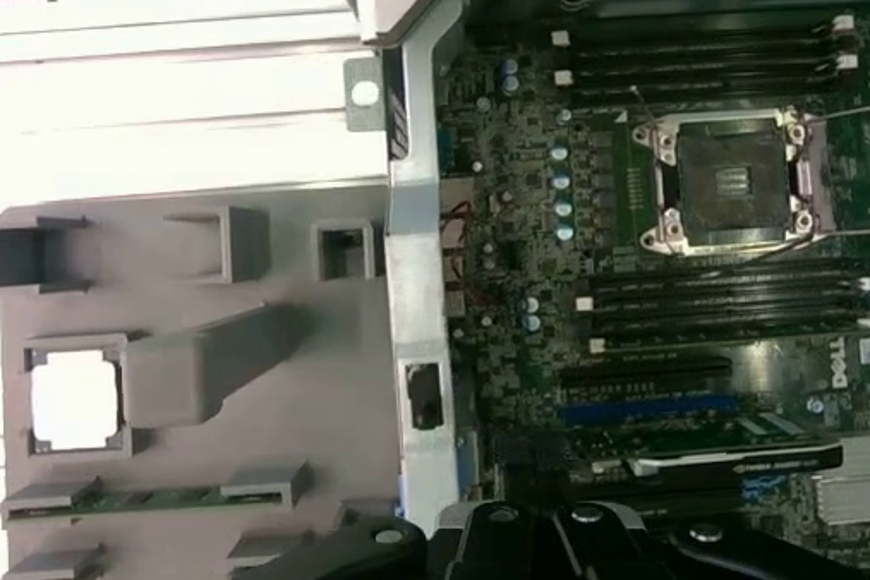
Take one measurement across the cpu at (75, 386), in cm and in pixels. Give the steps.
Real size ≈ 5.0 cm
Edge pixels: (75, 352), (75, 450)
Apparent size = 450 - 352 = 98 px
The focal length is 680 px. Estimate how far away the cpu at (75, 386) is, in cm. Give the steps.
Distance from the camera = focal length · real size / apparent size = 680 · 5.0 / 98 = 34.7 cm
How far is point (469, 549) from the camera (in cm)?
10.0
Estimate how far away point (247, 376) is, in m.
0.288
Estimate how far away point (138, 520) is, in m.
0.359
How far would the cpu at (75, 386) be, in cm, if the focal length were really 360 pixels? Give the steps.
Distance from the camera = focal length · real size / apparent size = 360 · 5.0 / 98 = 18.4 cm
